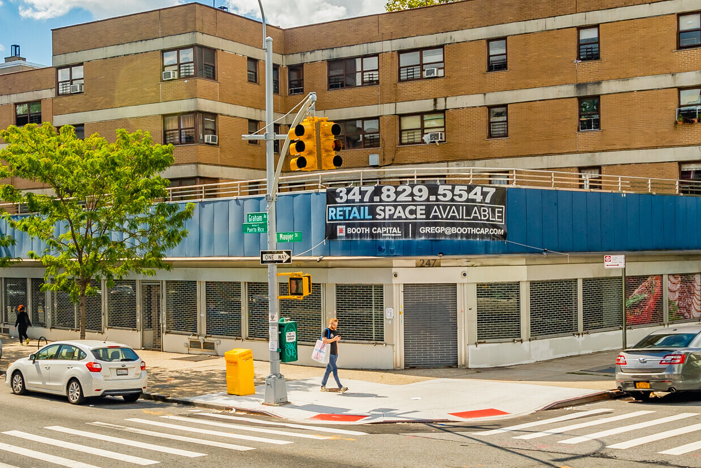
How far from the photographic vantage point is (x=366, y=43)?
42.6m

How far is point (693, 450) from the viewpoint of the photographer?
48.4 ft

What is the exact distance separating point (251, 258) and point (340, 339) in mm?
3977

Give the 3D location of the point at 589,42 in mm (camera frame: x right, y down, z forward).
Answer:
(10159, -8179, 38362)

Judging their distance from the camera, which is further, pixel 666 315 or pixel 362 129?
pixel 362 129

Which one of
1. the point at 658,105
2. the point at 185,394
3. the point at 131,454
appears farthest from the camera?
the point at 658,105

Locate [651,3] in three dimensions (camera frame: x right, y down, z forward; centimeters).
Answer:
(1228, -946, 3689)

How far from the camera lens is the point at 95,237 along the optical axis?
27.7m

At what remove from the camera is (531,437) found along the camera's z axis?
16.6m

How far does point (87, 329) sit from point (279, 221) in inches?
457

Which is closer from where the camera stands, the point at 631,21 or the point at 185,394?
the point at 185,394

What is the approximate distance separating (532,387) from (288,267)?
29.7 feet

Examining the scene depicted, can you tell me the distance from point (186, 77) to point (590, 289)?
1972 cm

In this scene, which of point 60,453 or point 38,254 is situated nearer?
point 60,453

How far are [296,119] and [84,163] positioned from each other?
8.23 meters

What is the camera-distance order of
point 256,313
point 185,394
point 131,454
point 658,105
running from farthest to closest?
point 658,105
point 256,313
point 185,394
point 131,454

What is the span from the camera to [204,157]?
39570 millimetres

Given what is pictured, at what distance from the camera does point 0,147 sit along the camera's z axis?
51740 millimetres

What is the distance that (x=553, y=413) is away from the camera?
19.7m

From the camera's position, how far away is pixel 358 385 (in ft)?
78.1

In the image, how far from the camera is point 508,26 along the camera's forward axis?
3937cm

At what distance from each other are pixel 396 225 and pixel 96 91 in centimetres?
2199

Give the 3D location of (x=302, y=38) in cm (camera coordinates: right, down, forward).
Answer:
(-241, -979, 4397)
